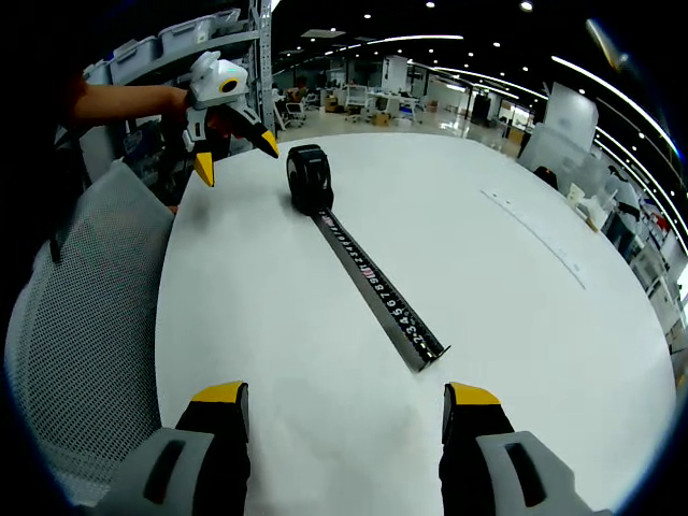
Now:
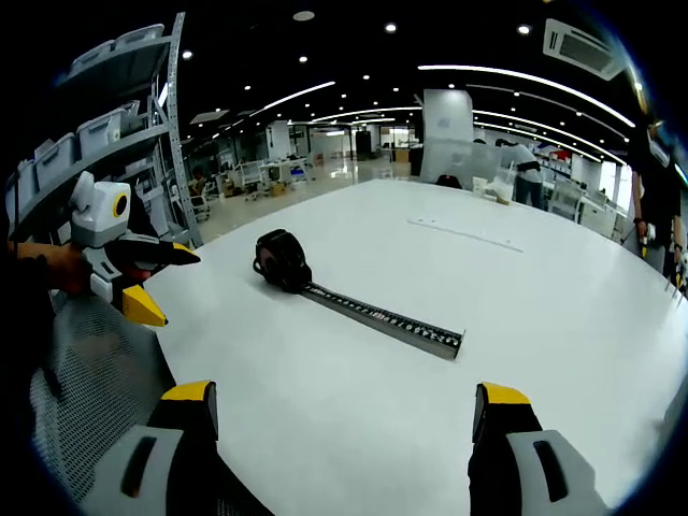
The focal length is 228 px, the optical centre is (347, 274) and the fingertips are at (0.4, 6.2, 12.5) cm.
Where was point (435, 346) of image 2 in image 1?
[406, 344]
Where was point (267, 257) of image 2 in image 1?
[292, 170]
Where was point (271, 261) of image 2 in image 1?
[293, 175]
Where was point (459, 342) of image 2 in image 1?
[435, 356]
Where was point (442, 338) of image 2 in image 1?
[419, 338]
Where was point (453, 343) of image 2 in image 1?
[427, 353]
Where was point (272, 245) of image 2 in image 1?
[298, 158]
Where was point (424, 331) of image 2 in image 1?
[404, 317]
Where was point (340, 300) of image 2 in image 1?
[343, 238]
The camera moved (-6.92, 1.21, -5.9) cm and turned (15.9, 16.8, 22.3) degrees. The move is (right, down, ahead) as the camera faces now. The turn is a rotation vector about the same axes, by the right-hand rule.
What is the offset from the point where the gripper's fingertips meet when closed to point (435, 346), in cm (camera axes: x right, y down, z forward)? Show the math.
In image 1: (406, 344)
Lens distortion: too large to triangulate
Depth ≈ 22.2 cm
Right of the camera ≈ 9.4 cm
Down from the camera ≈ 7.7 cm
Offset = (right, down, depth) − fingertips = (9.4, 7.7, 22.2) − (0.4, 6.2, 12.5) = (9.0, 1.5, 9.7) cm
Between the fingers? no
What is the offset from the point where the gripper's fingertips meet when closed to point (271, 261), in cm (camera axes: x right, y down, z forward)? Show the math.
In image 1: (293, 175)
Lens distortion: small
With the camera's turn undone = (293, 175) rotated by (-15.9, -16.8, -22.3) degrees = (197, 277)
Shift in x = 197 − 271 = -74 px
Pixels from centre = 197 − 347 = -150 px
Depth = (focal length × move right − pixels from centre × move ahead) ÷ shift = (228 × (-6.92) − (-150) × (-5.9)) ÷ (-74) = (-1577.76 − 885) ÷ (-74) = -2462.76 ÷ (-74) = 33.3 cm
Right of the camera ≈ -11.5 cm
Down from the camera ≈ -1.9 cm
Offset = (right, down, depth) − fingertips = (-11.5, -1.9, 33.3) − (0.4, 6.2, 12.5) = (-11.9, -8.1, 20.8) cm
Between the fingers? no
